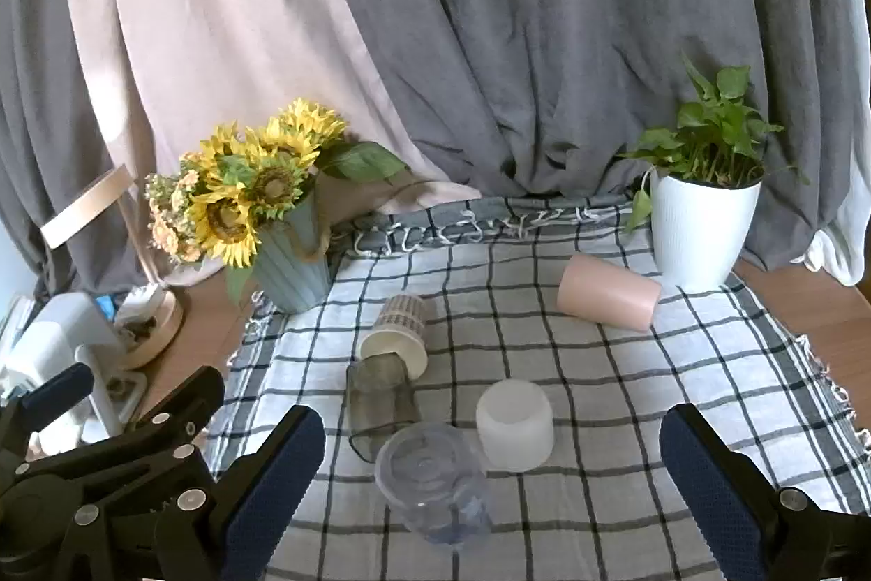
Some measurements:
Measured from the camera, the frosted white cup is 32.5 cm away.
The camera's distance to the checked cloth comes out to 29.1 cm.
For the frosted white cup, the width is 6.3 cm.
